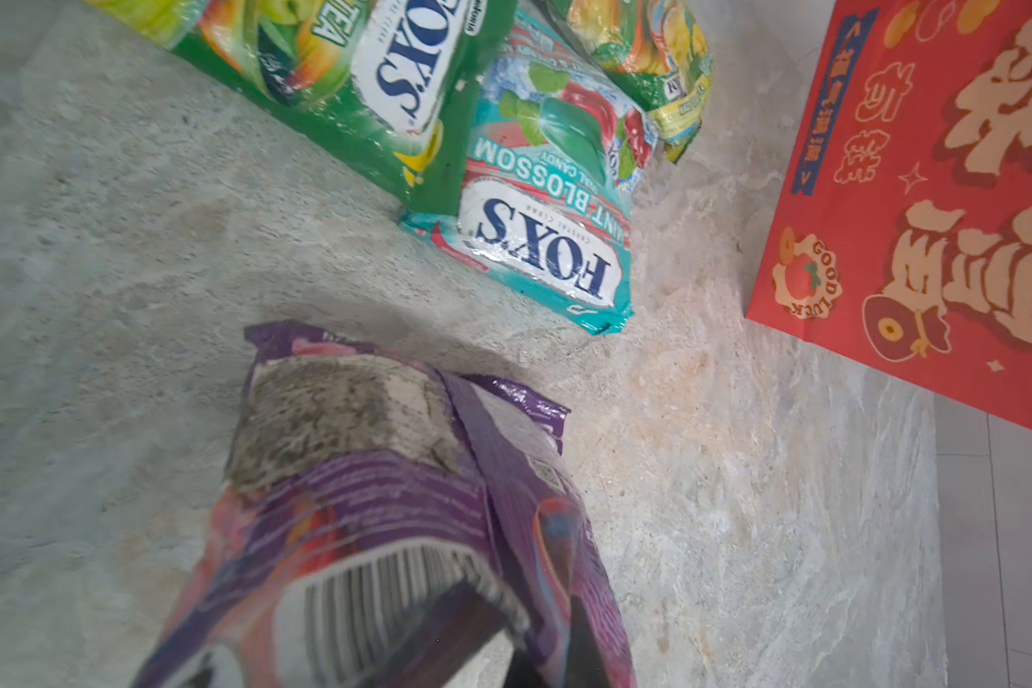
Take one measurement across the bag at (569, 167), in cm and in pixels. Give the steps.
Physical size ≈ 12.5 cm
Edges: (507, 284), (614, 86)
Size in pixels = √((614 − 507)² + (284 − 86)²) = 225 px
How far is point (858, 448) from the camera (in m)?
0.458
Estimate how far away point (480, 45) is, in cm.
20.3
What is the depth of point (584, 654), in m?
0.072
